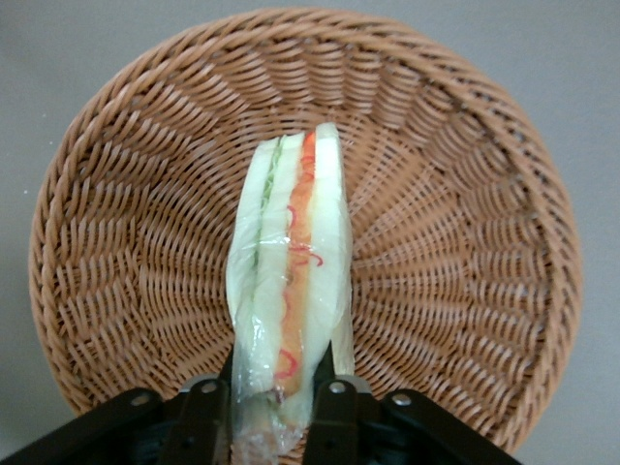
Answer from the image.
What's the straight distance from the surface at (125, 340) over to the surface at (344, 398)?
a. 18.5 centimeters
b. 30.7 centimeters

a.

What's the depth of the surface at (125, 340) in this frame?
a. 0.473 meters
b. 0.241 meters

b.

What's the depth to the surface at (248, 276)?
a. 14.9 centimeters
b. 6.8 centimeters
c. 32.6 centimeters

a.

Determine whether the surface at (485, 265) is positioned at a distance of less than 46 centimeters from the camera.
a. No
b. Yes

b.

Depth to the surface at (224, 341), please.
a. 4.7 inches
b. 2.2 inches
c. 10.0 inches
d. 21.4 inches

c.

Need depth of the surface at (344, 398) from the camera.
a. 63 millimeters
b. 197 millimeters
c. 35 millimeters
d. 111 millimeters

d.

